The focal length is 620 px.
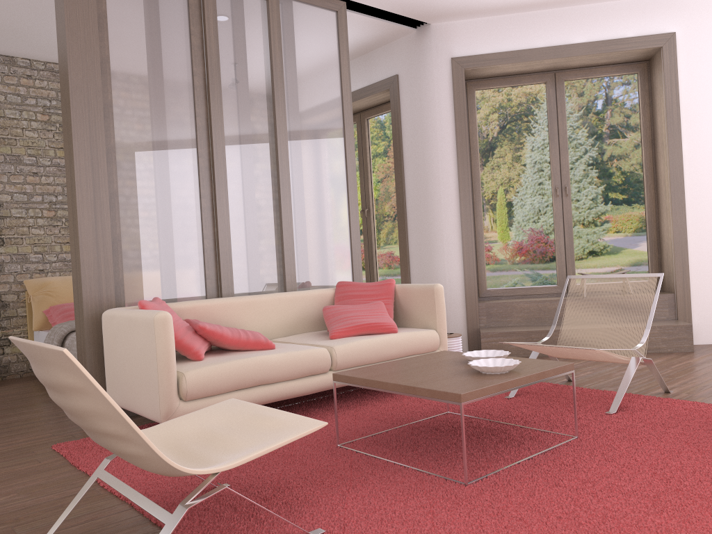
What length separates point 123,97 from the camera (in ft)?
13.8

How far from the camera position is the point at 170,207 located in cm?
440

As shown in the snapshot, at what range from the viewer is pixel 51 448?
349 cm

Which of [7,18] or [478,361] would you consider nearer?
[478,361]

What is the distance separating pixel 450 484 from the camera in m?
2.52

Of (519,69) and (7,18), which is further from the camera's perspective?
(519,69)

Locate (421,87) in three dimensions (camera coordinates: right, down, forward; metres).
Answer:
(0.65, -1.80, 6.20)

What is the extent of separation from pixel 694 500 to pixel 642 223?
4.40m

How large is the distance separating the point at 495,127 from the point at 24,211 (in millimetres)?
4871

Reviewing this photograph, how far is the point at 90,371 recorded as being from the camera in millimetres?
3891

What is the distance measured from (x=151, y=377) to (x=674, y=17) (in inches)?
217

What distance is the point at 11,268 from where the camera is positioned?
20.2 ft

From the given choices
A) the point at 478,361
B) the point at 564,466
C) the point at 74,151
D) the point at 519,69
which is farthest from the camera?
the point at 519,69

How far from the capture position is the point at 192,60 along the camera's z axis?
4.53 metres

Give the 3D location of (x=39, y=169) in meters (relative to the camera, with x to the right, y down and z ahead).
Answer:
(-3.27, -1.01, 6.36)

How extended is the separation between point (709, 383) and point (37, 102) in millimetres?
6565

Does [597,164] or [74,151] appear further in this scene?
[597,164]

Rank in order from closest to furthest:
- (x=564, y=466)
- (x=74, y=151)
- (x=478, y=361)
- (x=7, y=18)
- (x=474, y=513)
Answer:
(x=474, y=513)
(x=564, y=466)
(x=478, y=361)
(x=74, y=151)
(x=7, y=18)

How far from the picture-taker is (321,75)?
17.0 feet

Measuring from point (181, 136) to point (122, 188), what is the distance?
60cm

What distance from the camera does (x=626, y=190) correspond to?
20.1 ft

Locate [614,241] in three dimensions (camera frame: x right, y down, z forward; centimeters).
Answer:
(258, -25, 615)

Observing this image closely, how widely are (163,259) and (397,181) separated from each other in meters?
2.91
